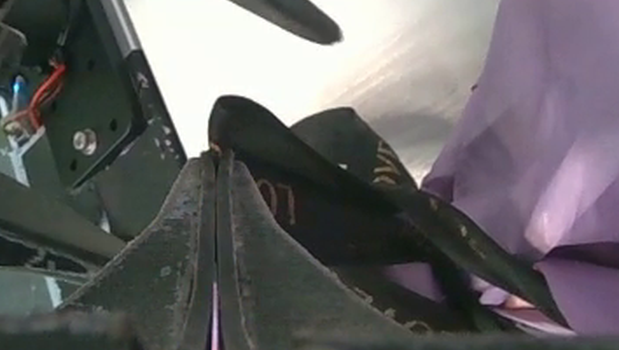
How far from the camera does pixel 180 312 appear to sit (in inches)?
3.09

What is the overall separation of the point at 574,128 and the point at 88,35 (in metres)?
0.287

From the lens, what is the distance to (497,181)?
21.4 cm

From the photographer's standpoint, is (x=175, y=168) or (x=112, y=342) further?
(x=175, y=168)

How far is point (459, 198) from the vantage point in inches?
9.01

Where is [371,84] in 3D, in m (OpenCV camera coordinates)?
(0.024, -0.036, 0.304)

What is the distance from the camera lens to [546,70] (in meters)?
0.199

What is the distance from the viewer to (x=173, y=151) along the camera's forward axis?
0.370m

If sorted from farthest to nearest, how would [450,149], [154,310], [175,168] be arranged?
[175,168] → [450,149] → [154,310]

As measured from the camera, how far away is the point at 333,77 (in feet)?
1.033

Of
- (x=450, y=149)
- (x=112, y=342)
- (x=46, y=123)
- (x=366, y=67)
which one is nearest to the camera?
(x=112, y=342)

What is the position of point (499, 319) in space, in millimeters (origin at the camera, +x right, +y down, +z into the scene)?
(50, 38, 214)

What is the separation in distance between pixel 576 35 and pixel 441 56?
3.81 inches

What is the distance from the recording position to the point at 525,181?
205 mm

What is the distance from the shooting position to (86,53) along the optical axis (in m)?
0.402

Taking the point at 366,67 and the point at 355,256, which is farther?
the point at 366,67

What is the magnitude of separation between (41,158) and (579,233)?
0.329 metres

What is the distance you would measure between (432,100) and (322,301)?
212 millimetres

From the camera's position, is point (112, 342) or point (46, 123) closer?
point (112, 342)

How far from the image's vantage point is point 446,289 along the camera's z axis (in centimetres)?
21.5

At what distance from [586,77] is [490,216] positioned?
0.157ft

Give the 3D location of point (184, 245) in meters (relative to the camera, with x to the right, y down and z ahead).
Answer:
(-0.016, 0.009, 0.099)
